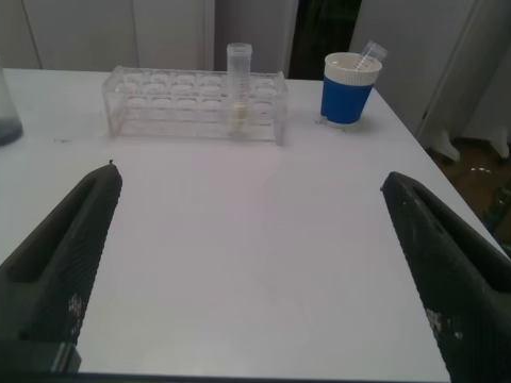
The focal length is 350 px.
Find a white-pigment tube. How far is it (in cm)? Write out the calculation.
Pixel: (238, 90)
Edge pixels: (239, 43), (239, 133)
Apparent span = 133 - 43 = 90 px
Real span ≈ 11.5 cm
Depth = focal length * real span / apparent span = 350 * 11.5 / 90 = 44.7 cm
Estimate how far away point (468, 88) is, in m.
1.596
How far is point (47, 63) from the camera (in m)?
1.388
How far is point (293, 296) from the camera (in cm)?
29.1
